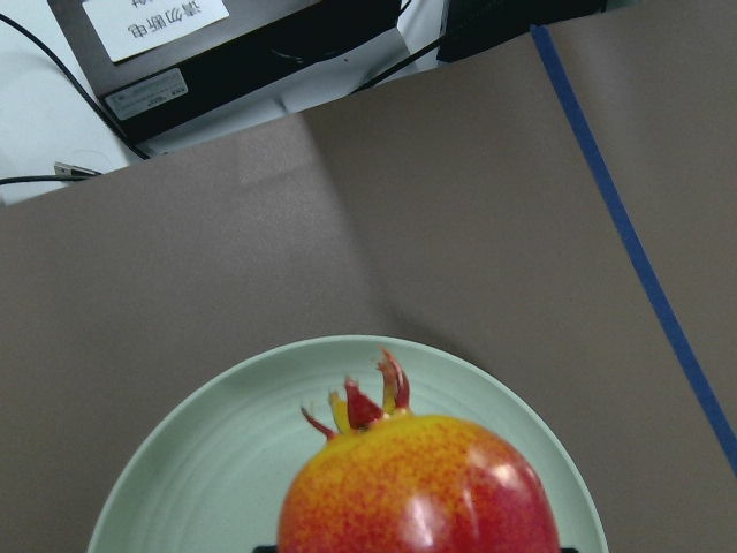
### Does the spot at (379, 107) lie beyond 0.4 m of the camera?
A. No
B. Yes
A.

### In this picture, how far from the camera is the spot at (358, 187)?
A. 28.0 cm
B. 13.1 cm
A.

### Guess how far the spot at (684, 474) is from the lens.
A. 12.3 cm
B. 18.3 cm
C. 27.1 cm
C.

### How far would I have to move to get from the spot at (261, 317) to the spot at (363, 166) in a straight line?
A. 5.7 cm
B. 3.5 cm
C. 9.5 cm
C.

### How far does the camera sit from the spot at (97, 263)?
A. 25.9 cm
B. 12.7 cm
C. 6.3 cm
A.

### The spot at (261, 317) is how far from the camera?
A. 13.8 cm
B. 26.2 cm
B.

